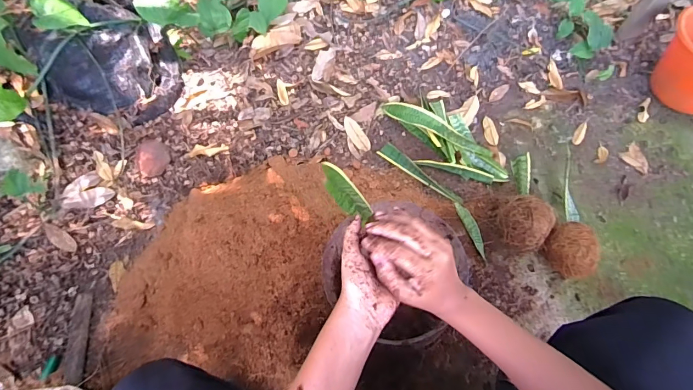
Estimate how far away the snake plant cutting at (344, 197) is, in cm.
59.9
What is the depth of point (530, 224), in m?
0.842
